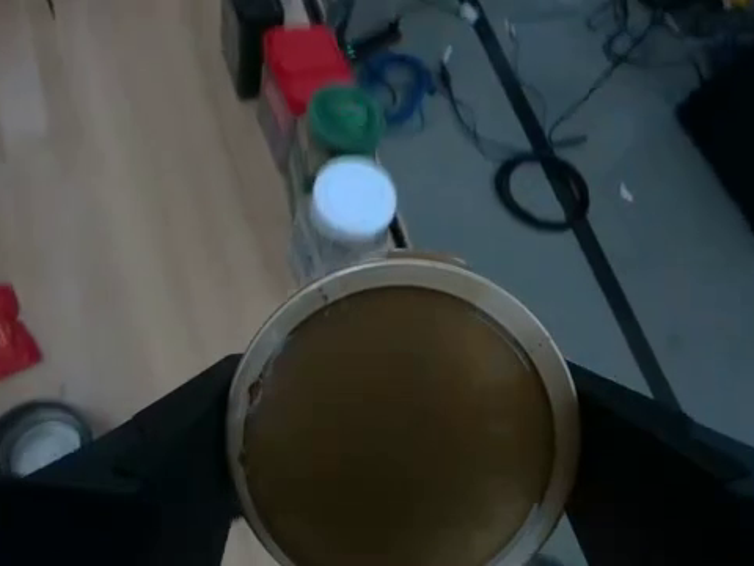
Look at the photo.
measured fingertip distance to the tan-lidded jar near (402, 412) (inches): 1.0
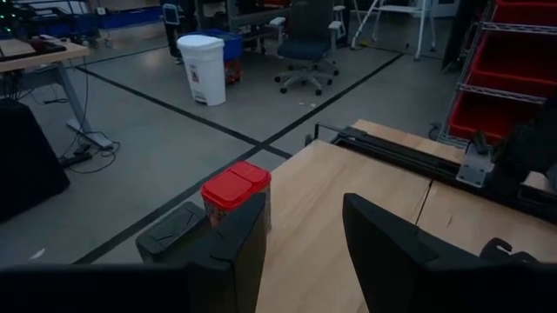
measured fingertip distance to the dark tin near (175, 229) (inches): 6.2
